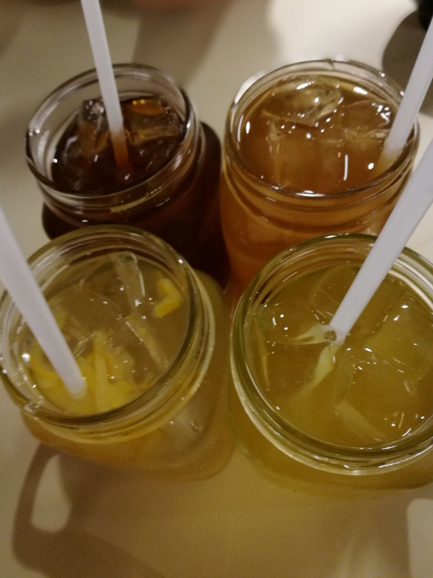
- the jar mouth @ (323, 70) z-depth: 327 millimetres
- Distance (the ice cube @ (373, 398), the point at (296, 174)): 86 millimetres
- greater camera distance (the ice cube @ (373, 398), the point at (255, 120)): The point at (255, 120)
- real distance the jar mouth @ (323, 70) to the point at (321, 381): 130 millimetres
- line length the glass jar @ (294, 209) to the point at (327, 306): 36 millimetres
